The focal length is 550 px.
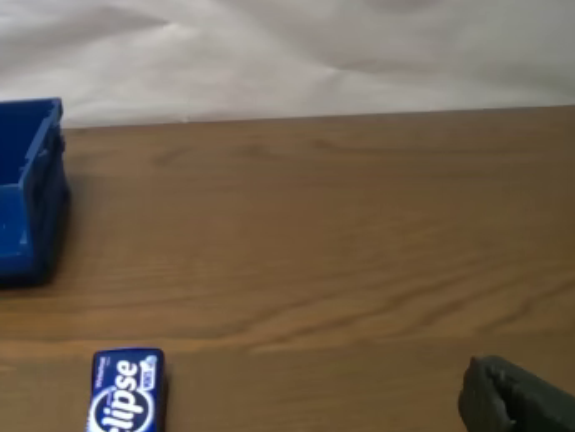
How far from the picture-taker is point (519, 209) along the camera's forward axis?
49.2 cm

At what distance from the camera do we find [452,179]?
529 millimetres

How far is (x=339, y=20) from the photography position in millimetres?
584

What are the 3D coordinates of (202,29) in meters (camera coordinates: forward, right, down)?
(0.558, -0.089, -0.196)

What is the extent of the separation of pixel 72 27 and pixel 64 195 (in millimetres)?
198

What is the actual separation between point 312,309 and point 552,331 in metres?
0.148

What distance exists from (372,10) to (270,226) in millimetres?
285

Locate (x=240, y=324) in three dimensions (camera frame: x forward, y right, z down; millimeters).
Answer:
(351, -31, 69)

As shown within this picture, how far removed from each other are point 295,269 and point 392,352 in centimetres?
9.4

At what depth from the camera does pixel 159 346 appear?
0.331 m

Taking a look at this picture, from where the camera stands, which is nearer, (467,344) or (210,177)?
(467,344)

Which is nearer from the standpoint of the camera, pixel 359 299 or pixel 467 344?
pixel 467 344

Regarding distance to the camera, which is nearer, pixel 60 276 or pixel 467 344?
pixel 467 344

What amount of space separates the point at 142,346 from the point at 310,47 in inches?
15.37

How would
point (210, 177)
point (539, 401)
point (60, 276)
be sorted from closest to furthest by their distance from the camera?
1. point (539, 401)
2. point (60, 276)
3. point (210, 177)

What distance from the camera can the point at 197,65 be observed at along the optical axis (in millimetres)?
579

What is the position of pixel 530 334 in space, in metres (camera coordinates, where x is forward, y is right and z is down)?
(0.362, 0.148, 0.072)

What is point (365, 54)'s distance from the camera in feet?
2.009

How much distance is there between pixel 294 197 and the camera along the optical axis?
487mm

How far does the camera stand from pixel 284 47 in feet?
1.929

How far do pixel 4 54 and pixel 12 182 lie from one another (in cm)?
15.8

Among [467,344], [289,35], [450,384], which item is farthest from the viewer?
[289,35]

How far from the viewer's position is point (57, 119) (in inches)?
16.40
